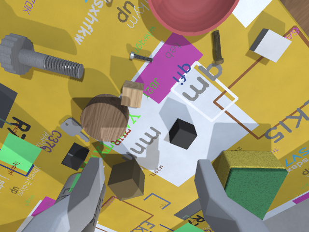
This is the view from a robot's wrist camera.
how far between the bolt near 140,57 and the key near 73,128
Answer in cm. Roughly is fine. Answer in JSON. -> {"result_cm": 13}
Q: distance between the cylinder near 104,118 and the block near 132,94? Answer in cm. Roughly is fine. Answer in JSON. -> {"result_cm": 4}
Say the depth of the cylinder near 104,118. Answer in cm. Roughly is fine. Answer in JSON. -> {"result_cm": 21}
